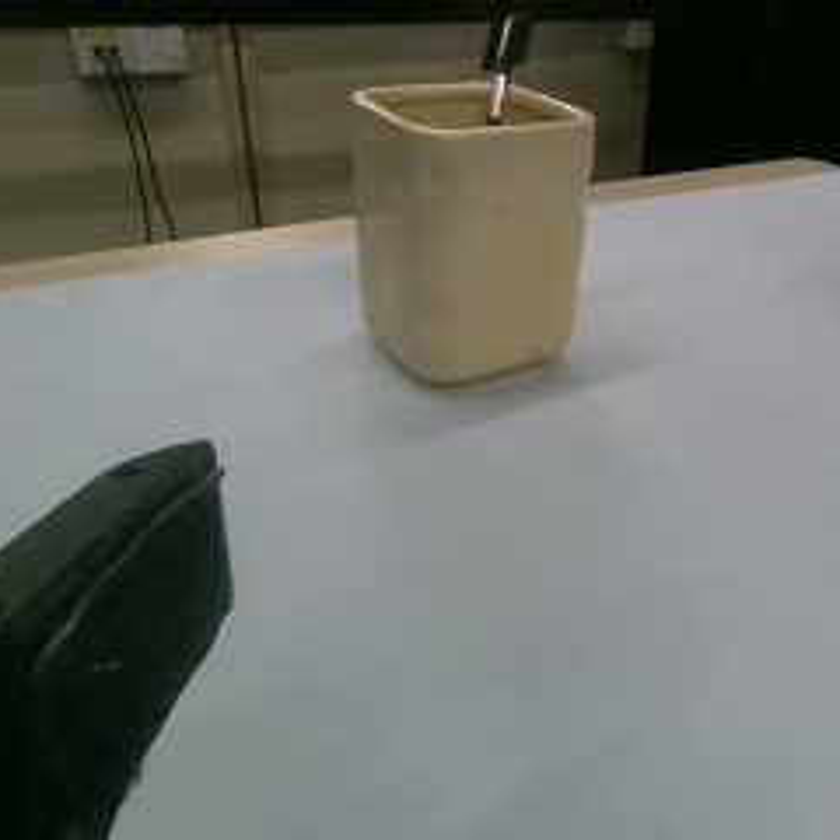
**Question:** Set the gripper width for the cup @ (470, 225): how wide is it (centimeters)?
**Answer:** 9.5

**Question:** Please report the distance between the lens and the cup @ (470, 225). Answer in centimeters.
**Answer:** 28.5

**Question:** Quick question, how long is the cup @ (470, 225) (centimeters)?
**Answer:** 13.5

